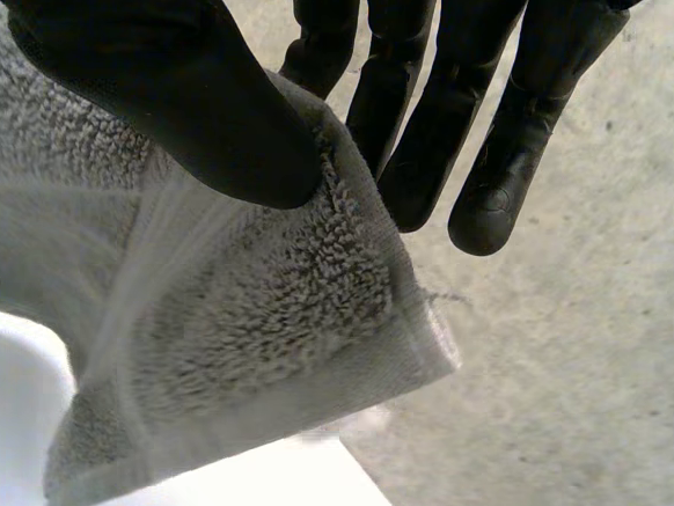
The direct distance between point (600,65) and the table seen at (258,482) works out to 67.3 centimeters.
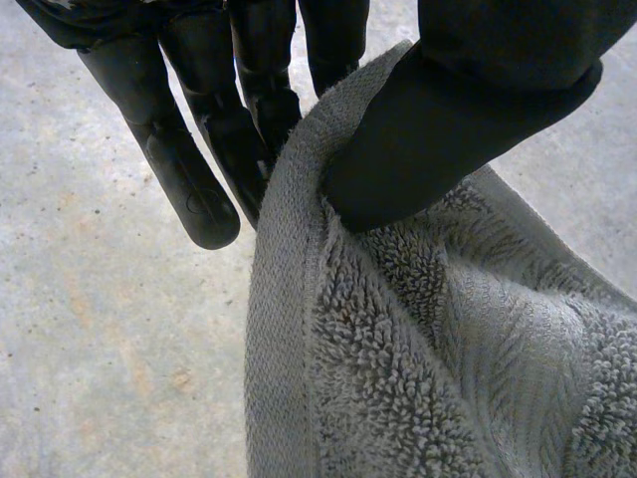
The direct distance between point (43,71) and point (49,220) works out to 33.7 centimeters.
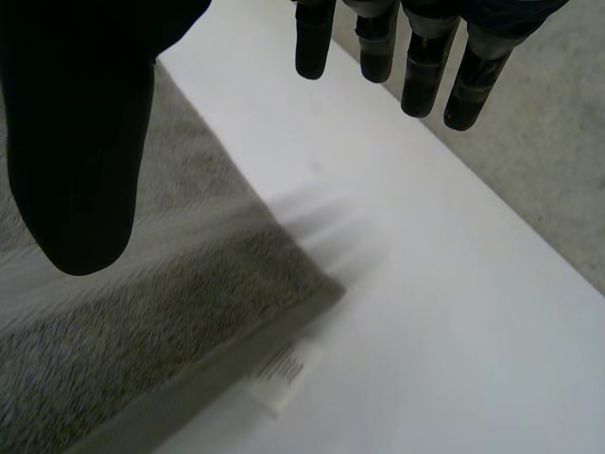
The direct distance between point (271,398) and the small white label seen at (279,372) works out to 1.5 centimeters.
